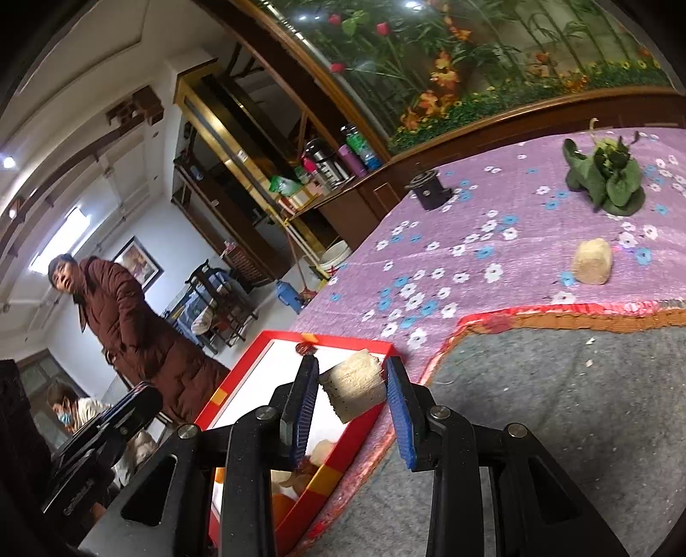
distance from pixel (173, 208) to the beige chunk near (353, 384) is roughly 219.4 in
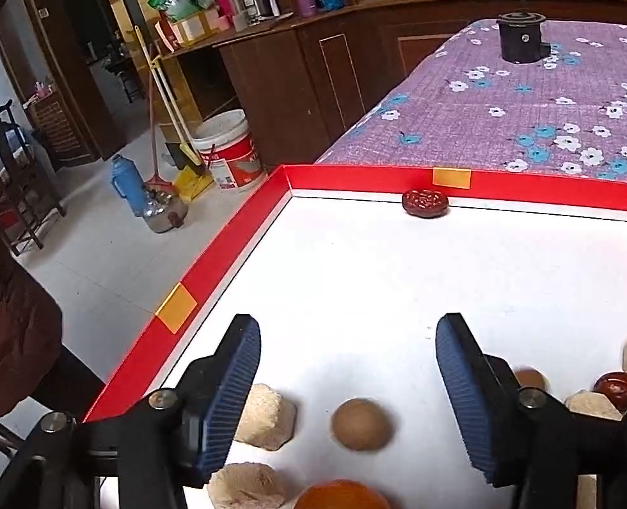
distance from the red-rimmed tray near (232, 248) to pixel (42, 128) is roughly 172.0 in
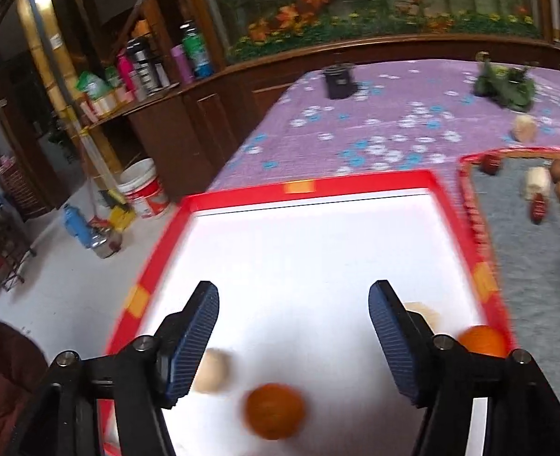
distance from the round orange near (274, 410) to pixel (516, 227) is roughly 9.4 in
